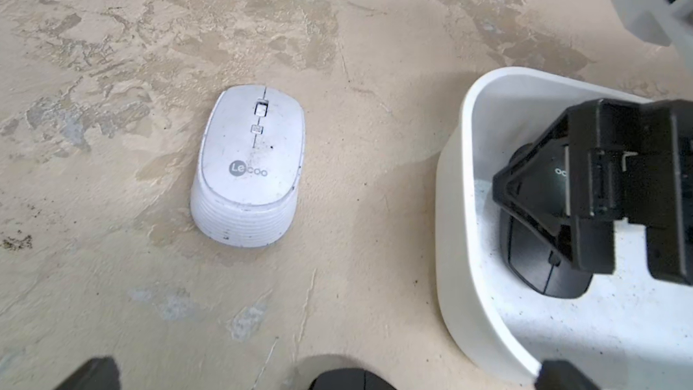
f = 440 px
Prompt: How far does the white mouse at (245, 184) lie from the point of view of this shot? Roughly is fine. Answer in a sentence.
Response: Relative to the camera, the white mouse at (245, 184) sits at a depth of 22 cm.

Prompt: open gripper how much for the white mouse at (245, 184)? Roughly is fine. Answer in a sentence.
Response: The white mouse at (245, 184) is approximately 5 cm in width.

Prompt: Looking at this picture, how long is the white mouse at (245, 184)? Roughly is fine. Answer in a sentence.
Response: The overall length of the white mouse at (245, 184) works out to 9 cm.

